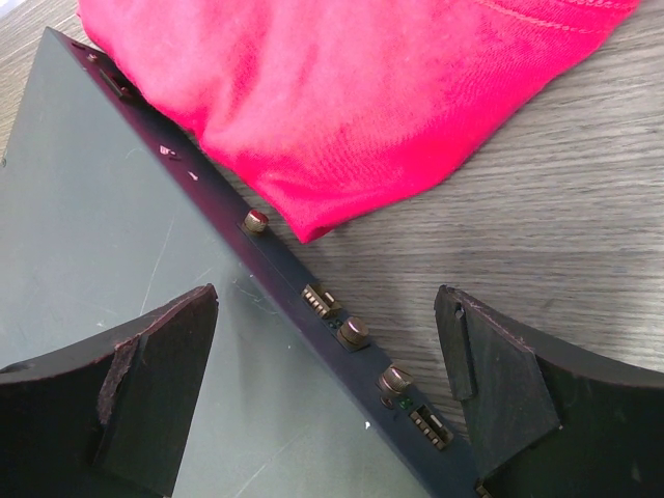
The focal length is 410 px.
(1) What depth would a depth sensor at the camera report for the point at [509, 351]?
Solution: About 3.5 inches.
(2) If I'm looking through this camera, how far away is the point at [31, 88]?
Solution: About 10.2 inches.
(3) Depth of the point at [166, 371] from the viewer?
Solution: About 4.1 inches.
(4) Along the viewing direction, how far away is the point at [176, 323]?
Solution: About 4.4 inches.
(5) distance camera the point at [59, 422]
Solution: About 2.5 inches.
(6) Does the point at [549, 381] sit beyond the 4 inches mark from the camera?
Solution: Nope.
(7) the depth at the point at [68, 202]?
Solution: About 9.1 inches.
